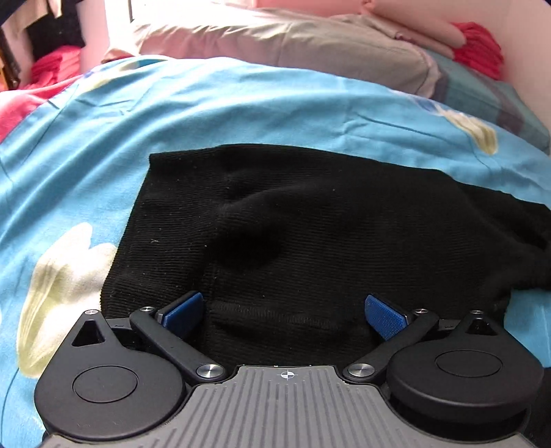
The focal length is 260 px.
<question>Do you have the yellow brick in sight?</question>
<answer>No.</answer>
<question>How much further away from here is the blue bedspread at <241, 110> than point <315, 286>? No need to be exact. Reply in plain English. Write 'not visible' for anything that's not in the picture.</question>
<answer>by 8 centimetres</answer>
